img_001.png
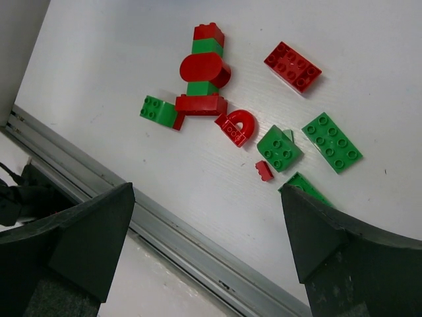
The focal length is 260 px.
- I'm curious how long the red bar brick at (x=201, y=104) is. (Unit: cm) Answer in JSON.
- {"value_cm": 7}
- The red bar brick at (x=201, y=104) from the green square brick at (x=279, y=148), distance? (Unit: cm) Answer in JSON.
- {"value_cm": 11}
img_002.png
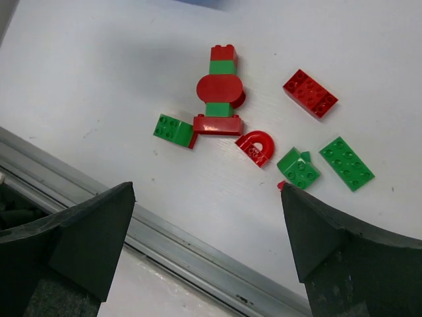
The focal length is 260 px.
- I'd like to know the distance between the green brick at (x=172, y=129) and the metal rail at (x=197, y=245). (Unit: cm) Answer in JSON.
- {"value_cm": 17}
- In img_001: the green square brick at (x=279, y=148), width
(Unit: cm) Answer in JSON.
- {"value_cm": 5}
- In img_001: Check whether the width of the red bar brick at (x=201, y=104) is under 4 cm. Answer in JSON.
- {"value": true}
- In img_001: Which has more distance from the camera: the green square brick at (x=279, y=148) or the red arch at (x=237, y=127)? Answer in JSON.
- {"value": "red arch"}
